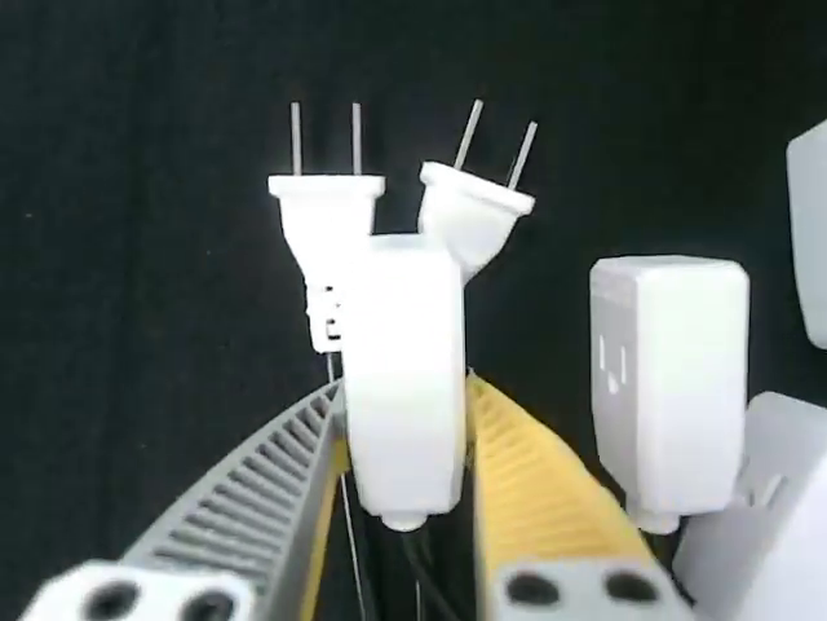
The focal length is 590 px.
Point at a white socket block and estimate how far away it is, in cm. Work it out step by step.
Pixel: (403, 352)
Endpoints: (344, 384), (464, 380)
Span in the image = sqrt((464 - 344)^2 + (384 - 380)^2) = 120 px
Real span ≈ 2.1 cm
Distance = focal length * real span / span in the image = 590 * 2.1 / 120 = 10.3 cm
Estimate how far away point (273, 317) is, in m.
0.13
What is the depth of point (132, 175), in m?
0.13
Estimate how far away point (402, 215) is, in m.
0.13
